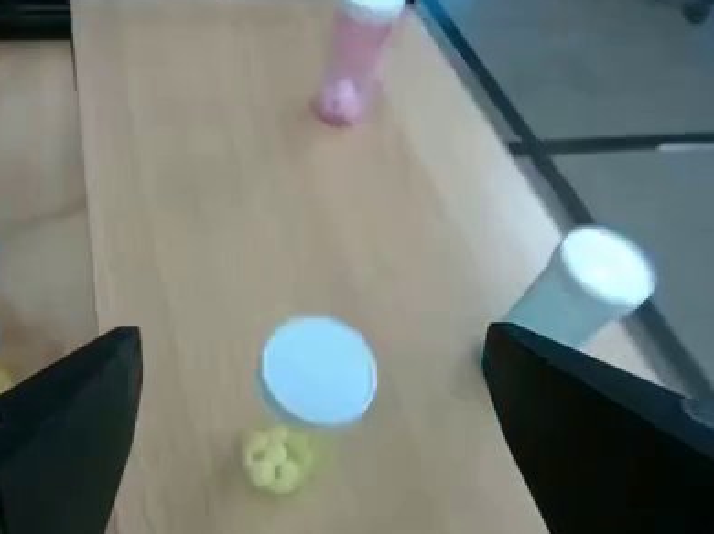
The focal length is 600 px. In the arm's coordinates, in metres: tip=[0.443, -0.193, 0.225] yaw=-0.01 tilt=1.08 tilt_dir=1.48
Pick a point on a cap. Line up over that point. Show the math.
Cap: pixel (317, 375)
Spot straight below the gripper: (304, 412)
Offset right in the image ≈ 0.003 m
Offset up in the image ≈ 0.009 m
Image right, in the arm's axes = (cos(yaw), sin(yaw)) = (cos(-0.01), sin(-0.01)) = (1.000, -0.010)
Image up, in the arm's axes = (-sin(yaw), cos(yaw)) = (0.010, 1.000)
Move = offset right * image right + offset up * image up = 0.003 * (1.000, -0.010) + 0.009 * (0.010, 1.000) = (0.003, 0.009) m
New position = tip + move = (0.443, -0.193) + (0.003, 0.009) = (0.446, -0.184) m
Distance to move = sqrt(0.003^2 + 0.009^2) = 0.009 m
Lined up to begin with (within 0.02 m)? 0.009 < 0.02, so yes
